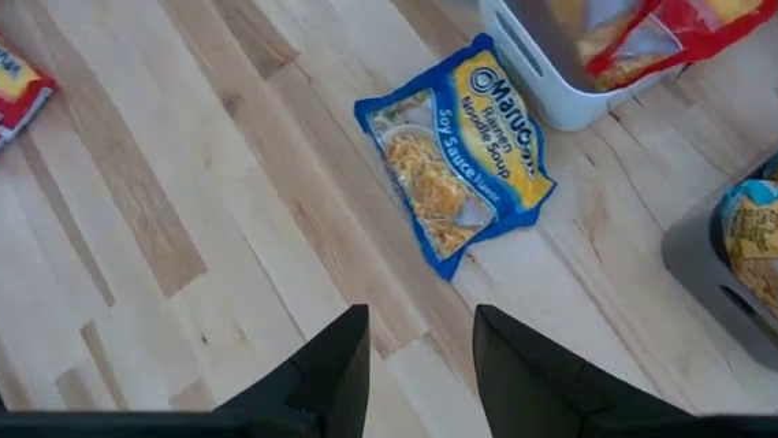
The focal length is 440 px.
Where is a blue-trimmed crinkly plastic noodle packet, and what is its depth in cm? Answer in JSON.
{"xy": [455, 134], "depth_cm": 32.8}
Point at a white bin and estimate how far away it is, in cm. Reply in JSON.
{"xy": [569, 107], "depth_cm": 29.6}
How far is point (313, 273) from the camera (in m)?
0.368
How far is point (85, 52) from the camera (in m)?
0.433
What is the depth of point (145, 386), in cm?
38.1
